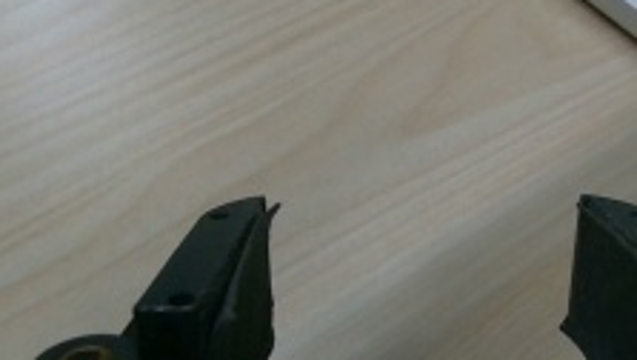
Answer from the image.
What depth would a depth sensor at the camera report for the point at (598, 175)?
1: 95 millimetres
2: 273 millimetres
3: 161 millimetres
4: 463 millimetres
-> 3
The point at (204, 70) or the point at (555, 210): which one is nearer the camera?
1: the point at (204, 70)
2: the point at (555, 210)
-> 2
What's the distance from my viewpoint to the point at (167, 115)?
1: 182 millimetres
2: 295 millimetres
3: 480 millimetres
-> 1
